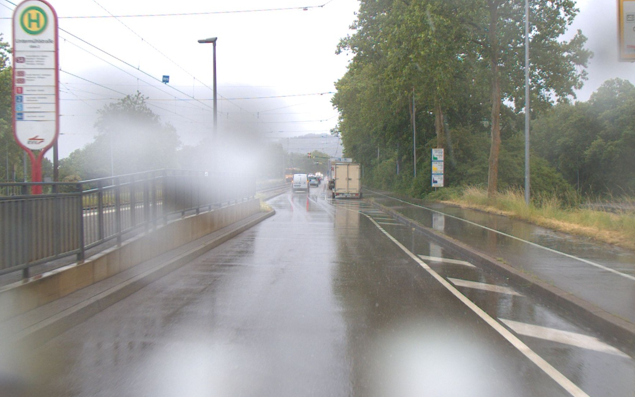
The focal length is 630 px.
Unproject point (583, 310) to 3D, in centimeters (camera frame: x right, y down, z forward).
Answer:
(314, 126, 741)

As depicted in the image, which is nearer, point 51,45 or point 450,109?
point 51,45

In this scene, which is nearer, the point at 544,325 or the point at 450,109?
the point at 544,325

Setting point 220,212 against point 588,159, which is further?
point 220,212

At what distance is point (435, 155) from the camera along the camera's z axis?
39.0m

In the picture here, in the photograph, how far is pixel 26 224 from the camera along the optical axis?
667 centimetres

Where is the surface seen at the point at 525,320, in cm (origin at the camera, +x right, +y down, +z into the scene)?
(229, 128, 693)

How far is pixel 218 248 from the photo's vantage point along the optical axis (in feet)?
44.6

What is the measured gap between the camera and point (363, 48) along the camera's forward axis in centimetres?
5100

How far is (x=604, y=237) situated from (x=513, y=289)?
23.8 feet

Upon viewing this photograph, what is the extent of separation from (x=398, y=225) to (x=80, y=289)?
3275 cm

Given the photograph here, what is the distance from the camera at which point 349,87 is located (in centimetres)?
7475

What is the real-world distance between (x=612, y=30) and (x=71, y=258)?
1190 centimetres

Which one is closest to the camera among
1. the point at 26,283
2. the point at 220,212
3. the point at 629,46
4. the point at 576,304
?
the point at 26,283

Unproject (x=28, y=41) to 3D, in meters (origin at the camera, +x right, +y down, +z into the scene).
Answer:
(-3.49, -1.81, 7.74)

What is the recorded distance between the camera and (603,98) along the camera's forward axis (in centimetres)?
1344

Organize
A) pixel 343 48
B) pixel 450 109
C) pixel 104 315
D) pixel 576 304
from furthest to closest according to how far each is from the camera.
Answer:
1. pixel 343 48
2. pixel 450 109
3. pixel 576 304
4. pixel 104 315

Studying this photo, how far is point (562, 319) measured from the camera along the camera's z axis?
23.2ft

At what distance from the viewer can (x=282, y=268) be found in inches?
421

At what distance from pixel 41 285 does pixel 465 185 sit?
1307 inches

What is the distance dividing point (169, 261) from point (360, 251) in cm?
3803

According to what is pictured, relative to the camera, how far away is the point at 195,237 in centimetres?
1384

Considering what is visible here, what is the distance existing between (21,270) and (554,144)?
1146 cm
